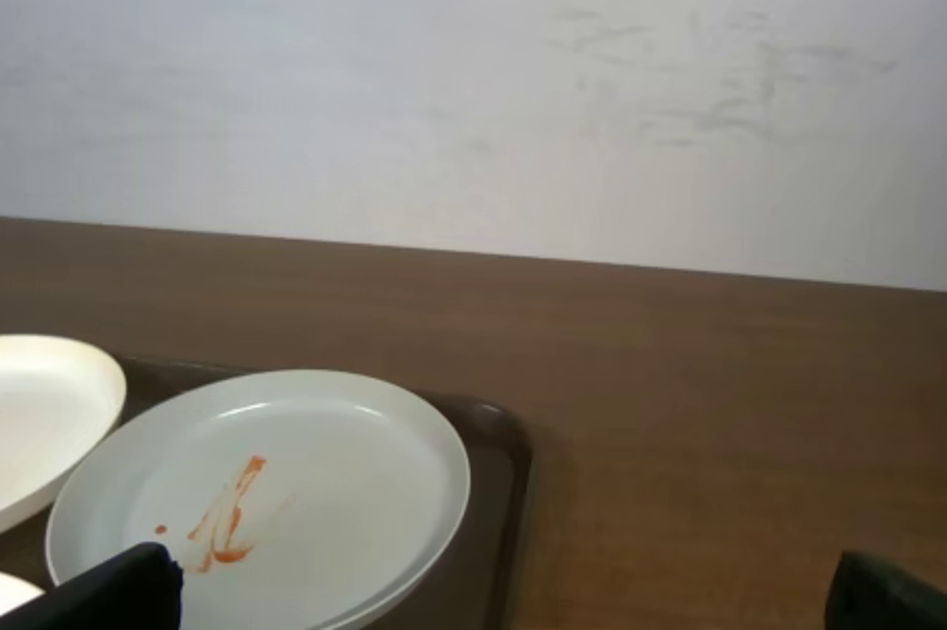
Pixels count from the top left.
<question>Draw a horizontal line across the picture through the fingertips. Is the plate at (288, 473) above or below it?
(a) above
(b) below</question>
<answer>(a)</answer>
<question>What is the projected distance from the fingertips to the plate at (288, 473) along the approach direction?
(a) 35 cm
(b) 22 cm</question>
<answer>(b)</answer>
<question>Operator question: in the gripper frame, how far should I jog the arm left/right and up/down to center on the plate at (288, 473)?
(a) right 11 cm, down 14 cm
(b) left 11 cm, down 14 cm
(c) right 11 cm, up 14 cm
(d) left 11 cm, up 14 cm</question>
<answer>(b)</answer>
